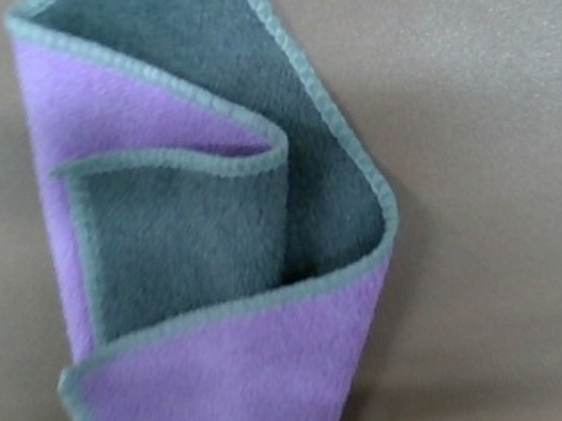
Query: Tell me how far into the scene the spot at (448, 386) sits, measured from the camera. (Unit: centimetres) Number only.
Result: 21.4
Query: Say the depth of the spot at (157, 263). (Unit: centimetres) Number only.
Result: 22.0
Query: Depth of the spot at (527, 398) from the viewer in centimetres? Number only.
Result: 21.0
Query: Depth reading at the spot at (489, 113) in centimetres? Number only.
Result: 19.9
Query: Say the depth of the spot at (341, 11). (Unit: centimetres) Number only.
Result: 20.3
